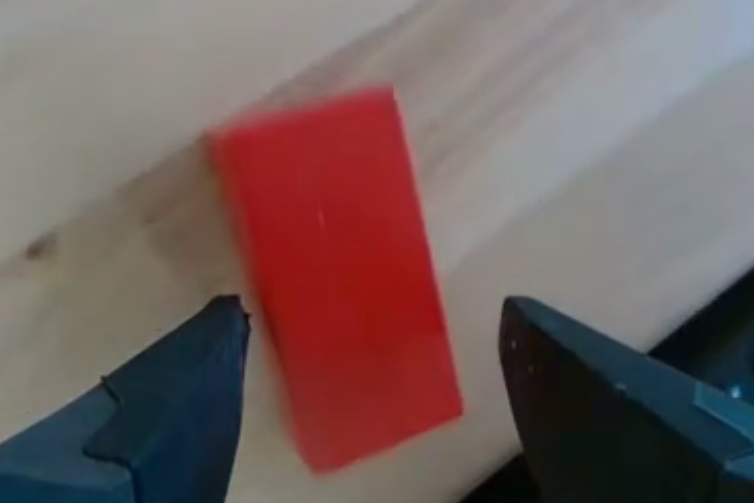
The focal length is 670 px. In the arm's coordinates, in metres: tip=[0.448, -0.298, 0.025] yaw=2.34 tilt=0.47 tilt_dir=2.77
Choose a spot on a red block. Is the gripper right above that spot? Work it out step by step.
Red block: at (336, 301)
Spot straight below the gripper: (357, 329)
Error right in the image ≈ -0.004 m
Error up in the image ≈ 0.005 m
Image right, in the arm's axes = (cos(yaw), sin(yaw)) = (cos(2.34), sin(2.34)) = (-0.696, 0.718)
Image up, in the arm's axes = (-sin(yaw), cos(yaw)) = (-0.718, -0.696)
Move = error right × image right + error up × image up = -0.004 × (-0.696, 0.718) + 0.005 × (-0.718, -0.696) = (-0.001, -0.006) m
New position = tip + move = (0.448, -0.298) + (-0.001, -0.006) = (0.447, -0.304) m
Distance to move = √((-0.001)² + (-0.006)²) = 0.006 m
Lined up (within 0.02 m)? 0.006 < 0.02, so yes
